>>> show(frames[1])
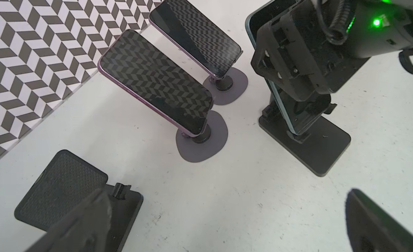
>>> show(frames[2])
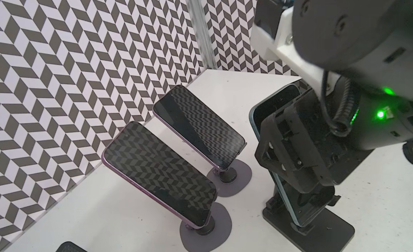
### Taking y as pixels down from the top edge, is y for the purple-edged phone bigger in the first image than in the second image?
no

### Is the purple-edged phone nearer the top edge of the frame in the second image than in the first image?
no

